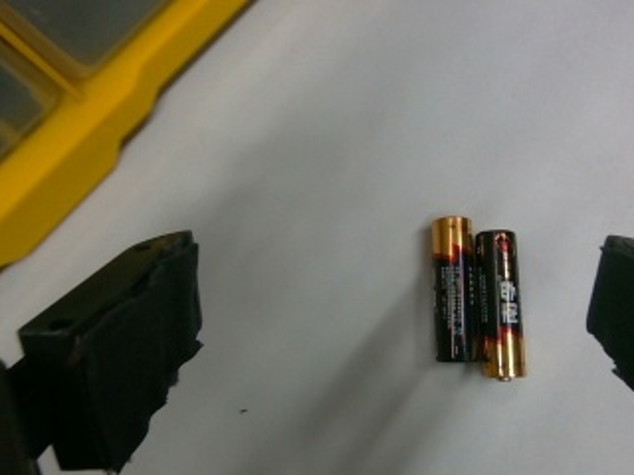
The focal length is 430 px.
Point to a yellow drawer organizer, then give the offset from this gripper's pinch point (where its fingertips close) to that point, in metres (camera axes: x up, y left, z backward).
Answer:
(62, 161), offset (0.034, 0.107, -0.044)

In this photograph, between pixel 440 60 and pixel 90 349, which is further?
pixel 440 60

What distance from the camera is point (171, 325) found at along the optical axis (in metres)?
0.082

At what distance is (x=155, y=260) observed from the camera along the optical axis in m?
0.082

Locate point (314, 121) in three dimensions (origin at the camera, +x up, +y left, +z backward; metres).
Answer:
(0.047, 0.001, -0.174)

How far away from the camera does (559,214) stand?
0.154 meters

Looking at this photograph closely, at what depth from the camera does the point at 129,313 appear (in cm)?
7.1

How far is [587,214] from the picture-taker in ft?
0.502

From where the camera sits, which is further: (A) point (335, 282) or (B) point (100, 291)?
(A) point (335, 282)

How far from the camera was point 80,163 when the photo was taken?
0.163m

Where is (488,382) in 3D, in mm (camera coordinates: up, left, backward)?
(-50, -59, -143)

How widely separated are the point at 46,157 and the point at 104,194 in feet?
0.082

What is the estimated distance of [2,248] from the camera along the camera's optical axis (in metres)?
0.161

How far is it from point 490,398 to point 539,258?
54mm

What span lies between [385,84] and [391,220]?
0.058 metres

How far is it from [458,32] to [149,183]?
0.141m

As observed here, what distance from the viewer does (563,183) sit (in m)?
0.157

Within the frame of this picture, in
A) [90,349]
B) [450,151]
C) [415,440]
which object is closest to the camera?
[90,349]
